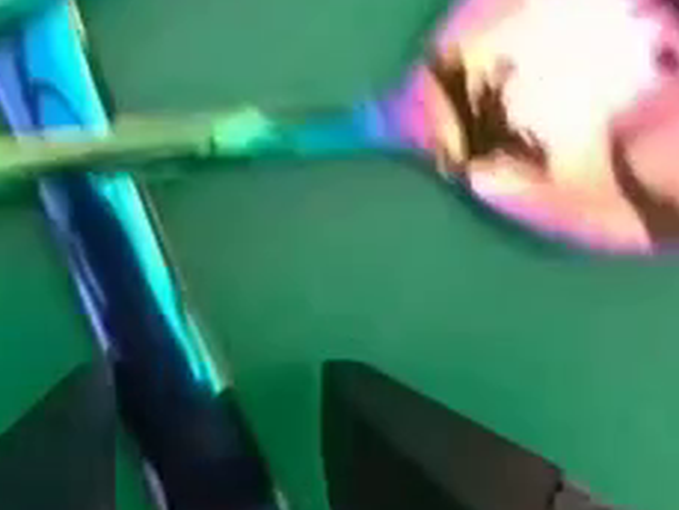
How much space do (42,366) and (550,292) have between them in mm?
61

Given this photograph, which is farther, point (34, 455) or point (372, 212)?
point (372, 212)

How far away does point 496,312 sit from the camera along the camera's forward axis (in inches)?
4.73

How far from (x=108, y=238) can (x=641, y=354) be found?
66mm

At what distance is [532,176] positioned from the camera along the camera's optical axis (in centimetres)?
11.1

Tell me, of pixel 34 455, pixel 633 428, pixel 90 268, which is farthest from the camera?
pixel 633 428

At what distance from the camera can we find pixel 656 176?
11.1 centimetres

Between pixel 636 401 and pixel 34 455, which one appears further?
pixel 636 401

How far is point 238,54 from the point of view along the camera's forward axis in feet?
0.365

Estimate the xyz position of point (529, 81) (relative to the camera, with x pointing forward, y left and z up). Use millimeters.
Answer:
(111, -20, 19)

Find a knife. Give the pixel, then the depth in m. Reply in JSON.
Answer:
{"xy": [188, 410], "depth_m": 0.103}

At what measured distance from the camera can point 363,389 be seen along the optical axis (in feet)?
0.328

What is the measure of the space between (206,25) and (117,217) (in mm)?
26

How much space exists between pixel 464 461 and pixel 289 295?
0.109ft

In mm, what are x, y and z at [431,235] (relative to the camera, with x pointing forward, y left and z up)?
(116, -10, 2)

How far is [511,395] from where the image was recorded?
4.75 inches

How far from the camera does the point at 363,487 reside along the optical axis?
0.090 meters

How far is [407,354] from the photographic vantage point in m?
0.116
